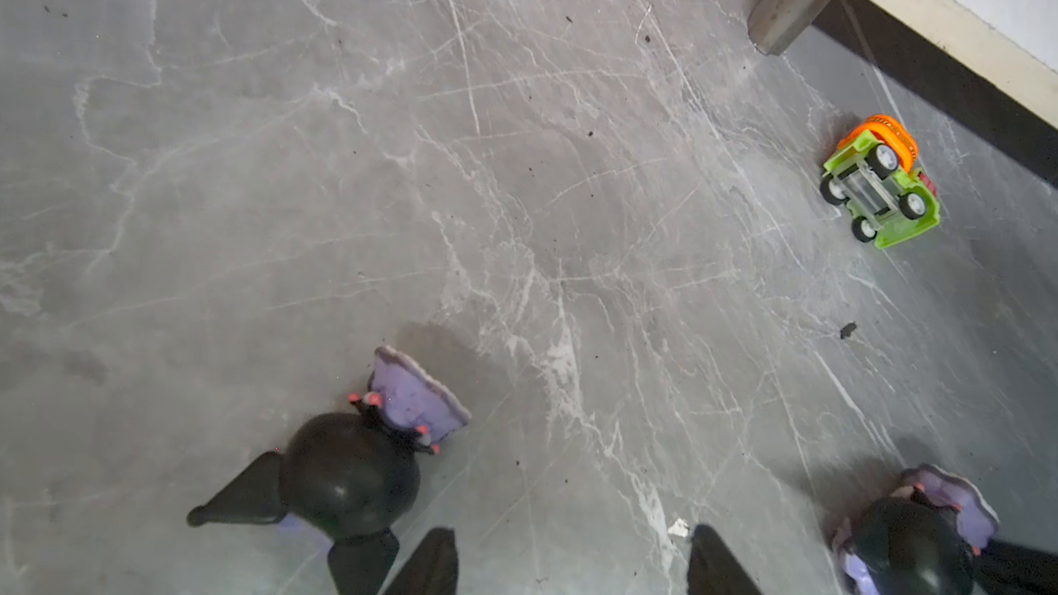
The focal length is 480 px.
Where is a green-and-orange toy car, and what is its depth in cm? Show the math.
Location: (872, 179)
Opposite edges: (844, 139), (921, 233)
Size in the image = sqrt((921 - 844)^2 + (233 - 139)^2) = 122 px
Real size: about 5.0 cm
Depth = focal length * real size / size in the image = 480 * 5.0 / 122 = 19.7 cm
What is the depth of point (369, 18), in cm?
19.0
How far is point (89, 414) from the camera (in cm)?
13.8
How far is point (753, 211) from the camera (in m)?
0.215
